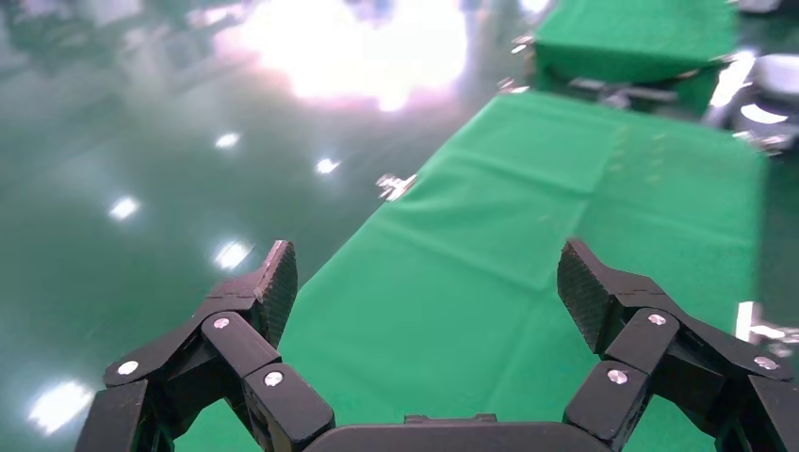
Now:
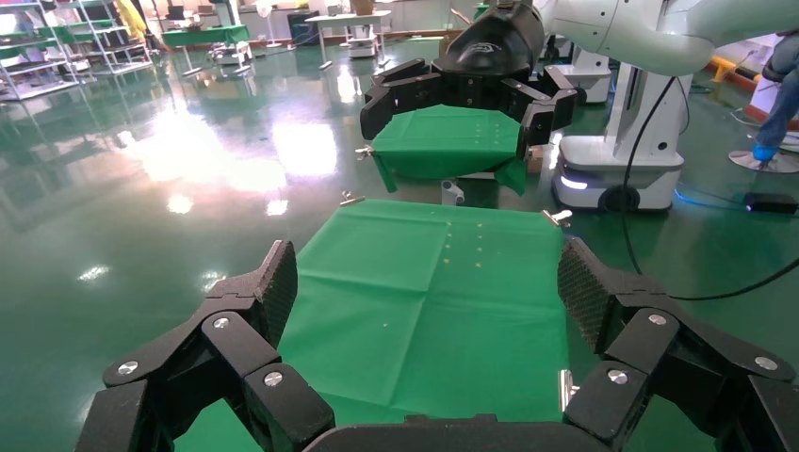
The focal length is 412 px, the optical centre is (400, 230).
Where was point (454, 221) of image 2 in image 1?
[628, 128]
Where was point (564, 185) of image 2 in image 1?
[745, 117]
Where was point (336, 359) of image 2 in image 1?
[493, 240]
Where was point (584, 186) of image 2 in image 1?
[779, 120]
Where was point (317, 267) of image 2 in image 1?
[474, 149]
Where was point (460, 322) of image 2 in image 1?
[627, 231]
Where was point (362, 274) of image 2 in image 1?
[521, 165]
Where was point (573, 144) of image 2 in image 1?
[777, 65]
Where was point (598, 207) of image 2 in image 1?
[789, 148]
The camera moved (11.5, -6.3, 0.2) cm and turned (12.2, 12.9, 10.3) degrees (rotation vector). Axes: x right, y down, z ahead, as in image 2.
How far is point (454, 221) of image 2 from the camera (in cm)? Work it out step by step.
In image 1: (628, 128)
Lens distortion: small
With the camera's turn undone = (628, 128) rotated by (-12.2, -12.9, -10.3) degrees = (502, 196)
Disparity in x = 502 - 454 = 48 px
Pixels from centre = 502 - 400 = 102 px
Depth = (focal length * move right - pixels from centre * move ahead) / disparity = (412 * 11.5 - 102 * 0.2) / 48 = (4738 - 20.4) / 48 = 4717.6 / 48 = 98.3 cm
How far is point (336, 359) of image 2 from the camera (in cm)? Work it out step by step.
In image 1: (493, 240)
Lens distortion: small
With the camera's turn undone = (493, 240) rotated by (-12.2, -12.9, -10.3) degrees = (408, 319)
Disparity in x = 408 - 336 = 72 px
Pixels from centre = 408 - 400 = 8 px
Depth = (focal length * move right - pixels from centre * move ahead) / disparity = (412 * 11.5 - 8 * 0.2) / 72 = (4738 - 1.6) / 72 = 4736.4 / 72 = 65.8 cm
